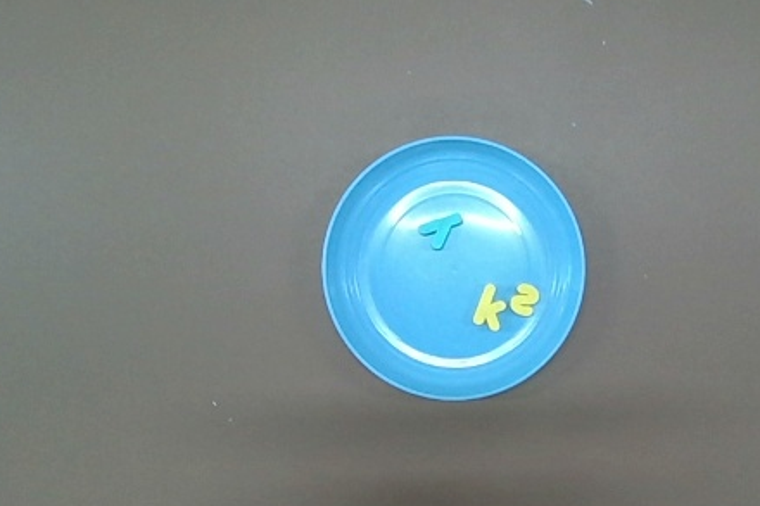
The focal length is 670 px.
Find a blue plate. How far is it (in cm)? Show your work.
Location: (455, 263)
Edges: (454, 137), (454, 399)
Apparent span = 399 - 137 = 262 px
Actual span: about 19.8 cm
Distance = focal length * actual span / apparent span = 670 * 19.8 / 262 = 50.6 cm
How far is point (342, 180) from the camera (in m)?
0.520
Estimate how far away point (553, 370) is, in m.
0.537
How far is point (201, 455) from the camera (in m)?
0.544
